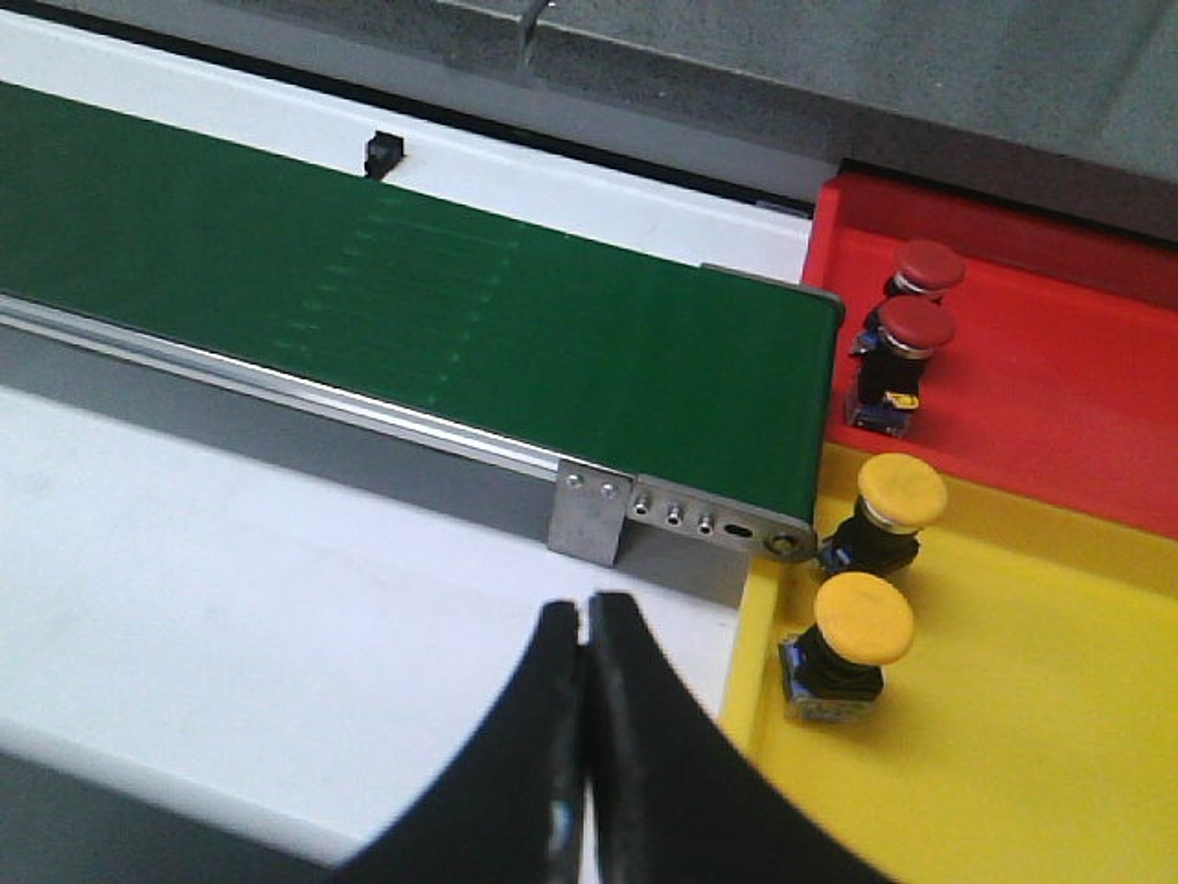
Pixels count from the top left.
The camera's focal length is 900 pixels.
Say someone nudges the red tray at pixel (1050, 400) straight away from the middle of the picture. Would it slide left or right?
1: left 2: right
2: right
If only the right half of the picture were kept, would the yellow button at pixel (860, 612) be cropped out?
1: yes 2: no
2: no
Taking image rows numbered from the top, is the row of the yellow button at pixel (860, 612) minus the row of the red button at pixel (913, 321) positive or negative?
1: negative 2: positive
2: positive
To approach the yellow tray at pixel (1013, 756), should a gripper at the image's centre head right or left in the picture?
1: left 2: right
2: right
